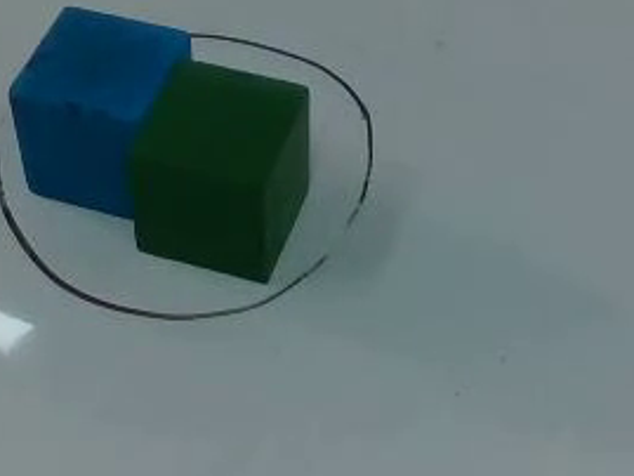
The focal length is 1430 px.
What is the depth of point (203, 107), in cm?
48.2
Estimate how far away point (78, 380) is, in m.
0.475
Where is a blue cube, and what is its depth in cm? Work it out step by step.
Location: (83, 93)
Opposite edges: (55, 200), (118, 17)
Size in pixels = √((118 - 55)² + (200 - 17)²) = 194 px
Physical size ≈ 6.9 cm
Distance from the camera = focal length × physical size / size in pixels = 1430 × 6.9 / 194 = 50.9 cm
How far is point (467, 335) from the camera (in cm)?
48.0
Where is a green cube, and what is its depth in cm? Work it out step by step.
Location: (220, 144)
Opposite edges: (195, 265), (243, 73)
Size in pixels = √((243 - 195)² + (265 - 73)²) = 198 px
Physical size ≈ 6.8 cm
Distance from the camera = focal length × physical size / size in pixels = 1430 × 6.8 / 198 = 49.1 cm
